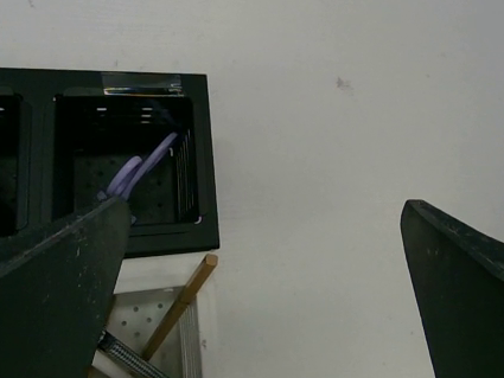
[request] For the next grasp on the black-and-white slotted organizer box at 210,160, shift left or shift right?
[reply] Left
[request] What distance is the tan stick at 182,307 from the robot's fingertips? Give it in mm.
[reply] 130 millimetres
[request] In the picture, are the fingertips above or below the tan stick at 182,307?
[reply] Above
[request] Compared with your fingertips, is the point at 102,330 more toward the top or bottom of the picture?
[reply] Bottom
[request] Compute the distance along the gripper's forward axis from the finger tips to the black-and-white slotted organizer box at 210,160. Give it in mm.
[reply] 87 millimetres
